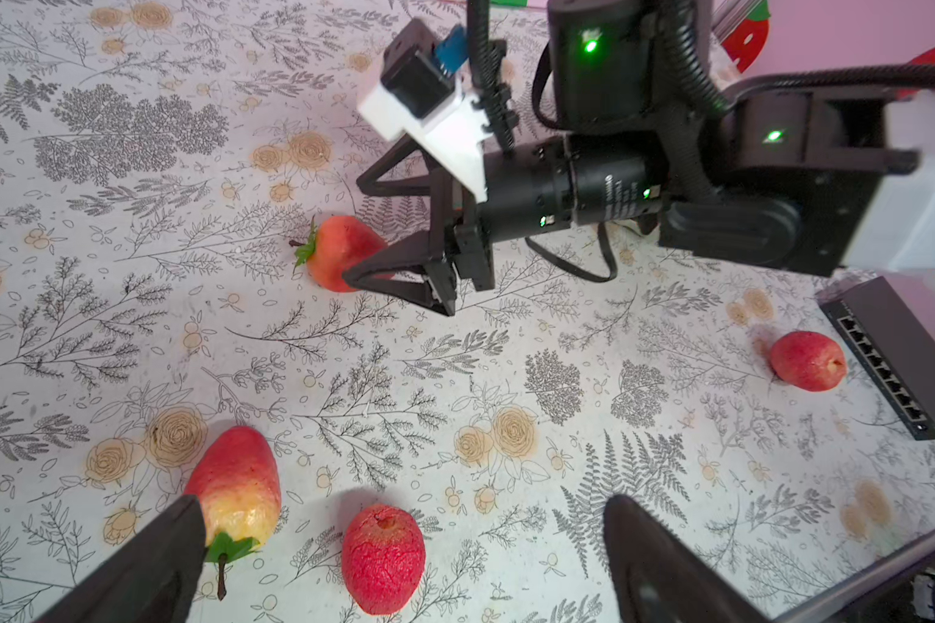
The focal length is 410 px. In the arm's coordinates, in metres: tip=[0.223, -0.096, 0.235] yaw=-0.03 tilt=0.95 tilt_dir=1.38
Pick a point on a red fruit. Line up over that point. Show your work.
Red fruit: pixel (382, 560)
Where the gripper would land: (332, 508)
Error right in the image ~ 0.027 m
Error up in the image ~ -0.025 m
Image right, in the arm's axes = (cos(yaw), sin(yaw)) = (cos(-0.03), sin(-0.03)) = (1.000, -0.030)
Image up, in the arm's axes = (-sin(yaw), cos(yaw)) = (0.030, 1.000)
Move = error right * image right + error up * image up = 0.027 * (1.000, -0.030) + (-0.025) * (0.030, 1.000) = (0.026, -0.026) m
Target = tip + move = (0.223, -0.096) + (0.026, -0.026) = (0.249, -0.122) m
Distance to move = sqrt(0.026**2 + (-0.026)**2) = 0.037 m
Already lined up (within 0.02 m)? 0.037 >= 0.02, so no
